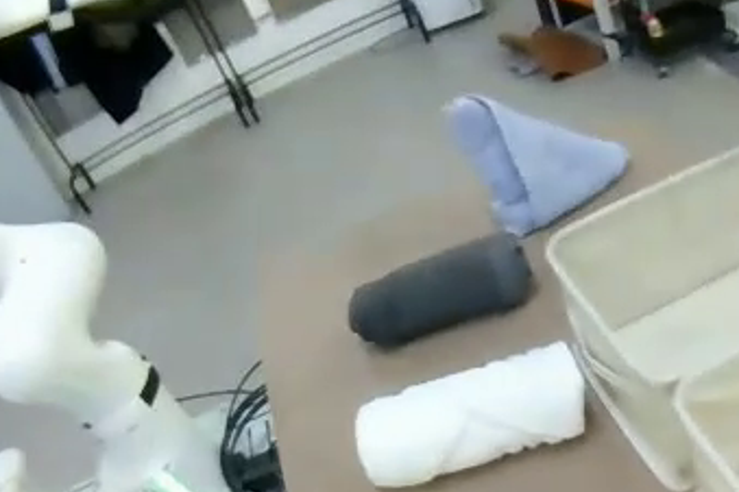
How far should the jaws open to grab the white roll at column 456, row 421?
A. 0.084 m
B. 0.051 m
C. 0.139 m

A

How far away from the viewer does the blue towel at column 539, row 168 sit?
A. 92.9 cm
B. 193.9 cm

A

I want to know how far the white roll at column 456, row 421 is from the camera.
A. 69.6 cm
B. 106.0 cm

A

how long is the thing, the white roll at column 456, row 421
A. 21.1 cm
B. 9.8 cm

A

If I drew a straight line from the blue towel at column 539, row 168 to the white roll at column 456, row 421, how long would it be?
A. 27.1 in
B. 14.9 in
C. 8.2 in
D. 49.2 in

B

